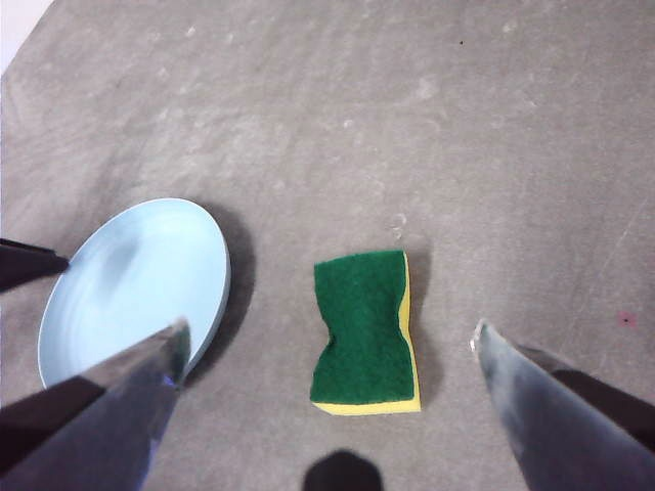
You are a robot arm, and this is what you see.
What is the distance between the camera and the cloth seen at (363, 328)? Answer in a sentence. The cloth seen at (363, 328) sits 29.3 centimeters from the camera.
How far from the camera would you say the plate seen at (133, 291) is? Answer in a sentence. The distance between the lens and the plate seen at (133, 291) is 42.7 centimeters.
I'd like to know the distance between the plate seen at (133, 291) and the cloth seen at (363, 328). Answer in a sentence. The segment joining the plate seen at (133, 291) and the cloth seen at (363, 328) has a length of 24.4 centimeters.
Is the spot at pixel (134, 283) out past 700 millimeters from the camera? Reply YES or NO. NO
